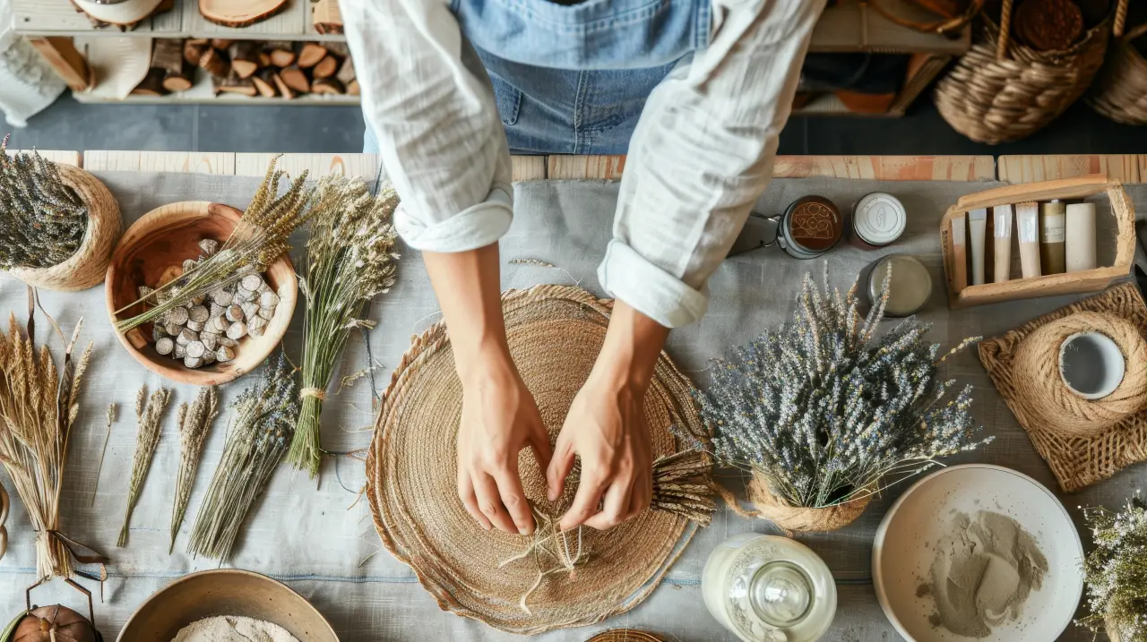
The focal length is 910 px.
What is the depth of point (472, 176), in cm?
69.5
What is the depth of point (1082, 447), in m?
0.92
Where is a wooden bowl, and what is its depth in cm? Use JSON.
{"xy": [167, 262], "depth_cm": 93.7}
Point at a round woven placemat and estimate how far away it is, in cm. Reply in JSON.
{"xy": [431, 475], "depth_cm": 90.2}
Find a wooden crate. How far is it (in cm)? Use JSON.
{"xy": [1049, 280], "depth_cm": 89.8}
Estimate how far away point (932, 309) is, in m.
0.95
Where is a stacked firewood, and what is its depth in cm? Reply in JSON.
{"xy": [251, 68], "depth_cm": 140.2}
